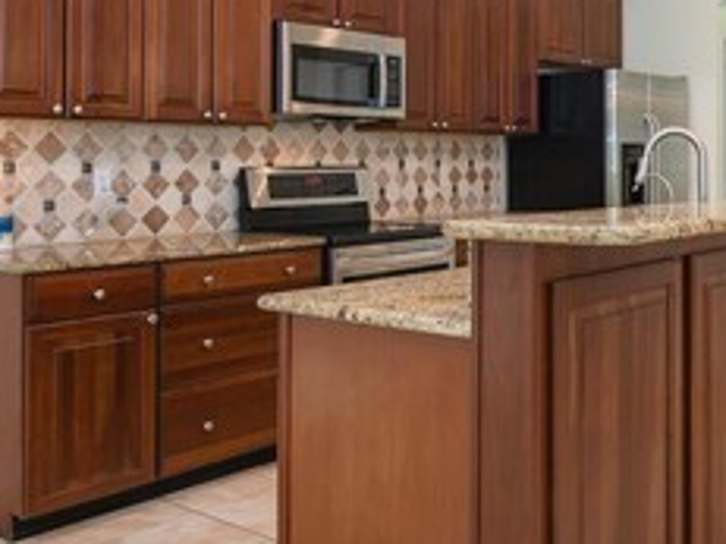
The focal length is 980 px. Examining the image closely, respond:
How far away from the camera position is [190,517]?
142 inches

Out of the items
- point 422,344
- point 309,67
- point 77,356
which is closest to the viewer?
point 422,344

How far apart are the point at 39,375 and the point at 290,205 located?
153 cm

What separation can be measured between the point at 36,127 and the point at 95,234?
470mm

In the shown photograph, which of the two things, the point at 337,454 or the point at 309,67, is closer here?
the point at 337,454

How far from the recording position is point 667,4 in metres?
5.94

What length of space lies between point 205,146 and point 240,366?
1.09 meters

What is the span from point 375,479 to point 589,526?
47cm

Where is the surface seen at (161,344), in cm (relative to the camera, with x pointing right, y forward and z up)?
(-67, 367, -23)

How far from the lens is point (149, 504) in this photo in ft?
12.4

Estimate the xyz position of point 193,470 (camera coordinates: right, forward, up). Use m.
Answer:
(-0.58, 3.88, -0.70)

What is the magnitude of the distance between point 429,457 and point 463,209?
3.77 m

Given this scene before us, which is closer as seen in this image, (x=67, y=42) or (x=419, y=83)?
(x=67, y=42)

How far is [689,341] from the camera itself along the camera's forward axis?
2.24 meters

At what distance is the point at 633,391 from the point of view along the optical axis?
2070mm

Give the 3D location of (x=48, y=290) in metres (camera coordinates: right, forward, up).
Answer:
(-0.96, 3.38, -0.04)

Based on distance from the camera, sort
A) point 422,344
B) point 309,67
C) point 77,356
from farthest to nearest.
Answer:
point 309,67
point 77,356
point 422,344

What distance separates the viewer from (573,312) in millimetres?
1883

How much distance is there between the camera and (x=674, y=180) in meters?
5.81

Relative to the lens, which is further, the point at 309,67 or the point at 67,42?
the point at 309,67

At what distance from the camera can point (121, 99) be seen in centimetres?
378

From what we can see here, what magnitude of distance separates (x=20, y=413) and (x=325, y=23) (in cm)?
198

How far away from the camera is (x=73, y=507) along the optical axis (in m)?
3.59
